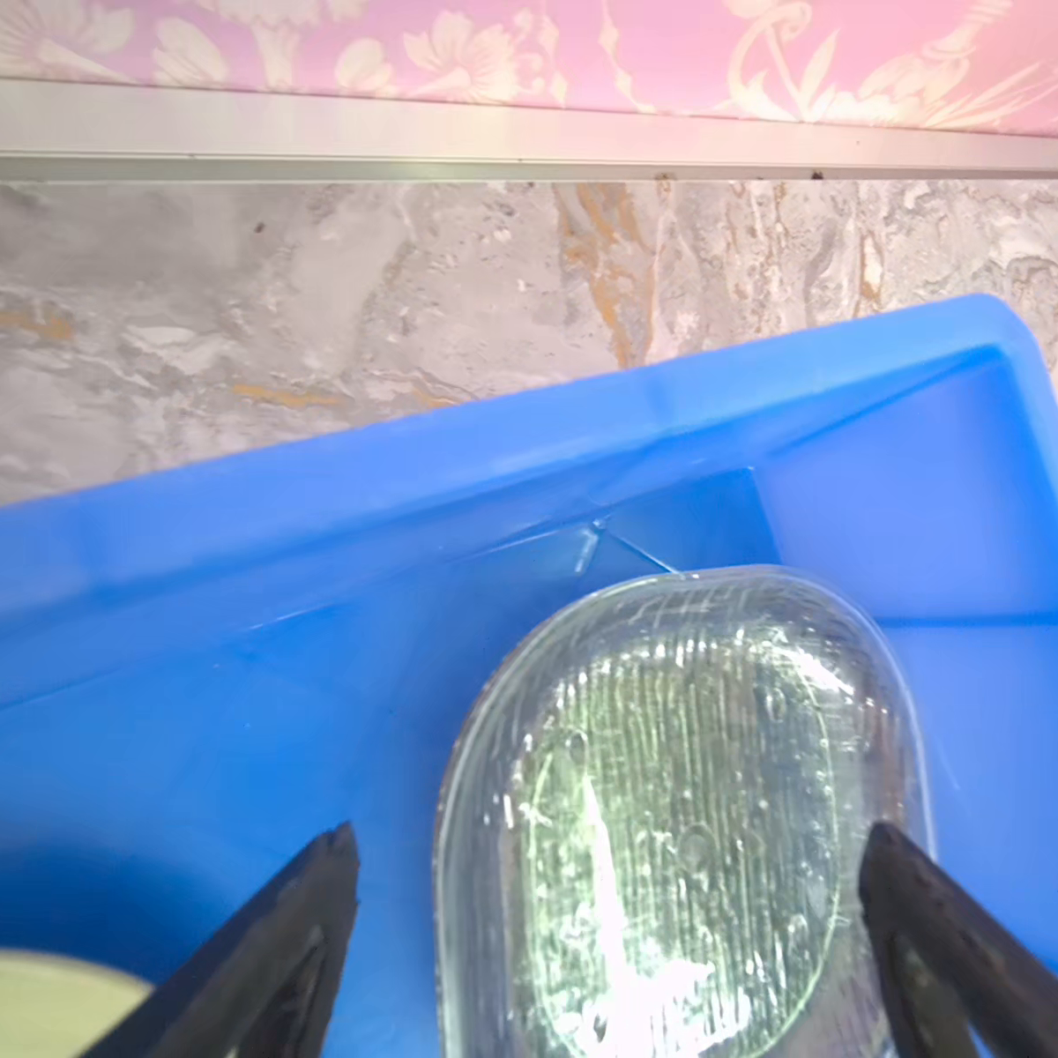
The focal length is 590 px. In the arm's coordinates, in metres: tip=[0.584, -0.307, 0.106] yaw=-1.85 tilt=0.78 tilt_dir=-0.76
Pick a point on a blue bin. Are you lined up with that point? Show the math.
Blue bin: pixel (89, 692)
Spot straight below the gripper: (522, 791)
Error right in the picture ≈ -0.092 m
Error up in the picture ≈ 0.021 m
Picture right, in the arm's axes = (cos(yaw), sin(yaw)) = (cos(-1.85), sin(-1.85)) = (-0.276, -0.961)
Picture up, in the arm's axes = (-sin(yaw), cos(yaw)) = (0.961, -0.276)
Move = error right × picture right + error up × picture up = -0.092 × (-0.276, -0.961) + 0.021 × (0.961, -0.276) = (0.046, 0.083) m
Goal = tip + move = (0.584, -0.307) + (0.046, 0.083) = (0.630, -0.224) m
Length of the move = √(0.046² + 0.083²) = 0.095 m
Lined up (within 0.02 m)? 0.095 ≥ 0.02, so no
